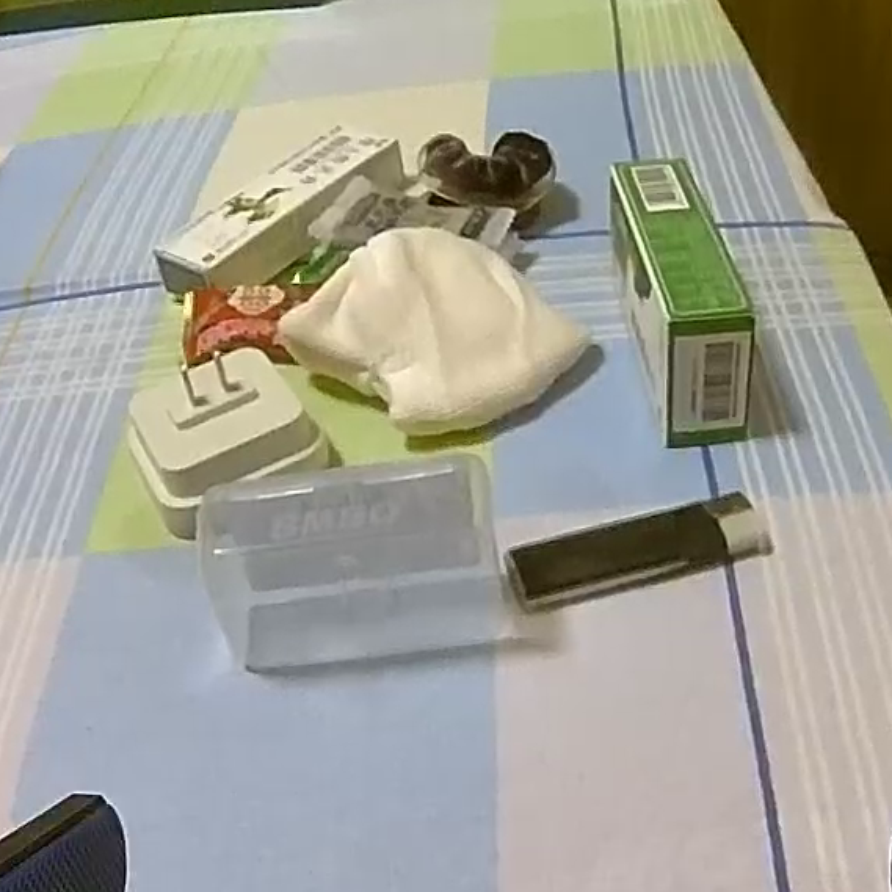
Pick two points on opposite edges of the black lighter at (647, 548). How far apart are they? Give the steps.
True span ≈ 8.6 cm
Opposite edges: (510, 583), (766, 519)
Span in pixels = √((766 - 510)² + (583 - 519)²) = 264 px
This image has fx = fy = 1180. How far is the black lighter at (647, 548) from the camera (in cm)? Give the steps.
Depth = focal length · true span / span in pixels = 1180 · 8.6 / 264 = 38.4 cm
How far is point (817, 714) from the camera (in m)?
0.34
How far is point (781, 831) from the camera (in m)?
0.31
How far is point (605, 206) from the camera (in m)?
0.54
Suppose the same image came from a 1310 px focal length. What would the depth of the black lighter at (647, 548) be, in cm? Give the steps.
Depth = focal length · true span / span in pixels = 1310 · 8.6 / 264 = 42.7 cm
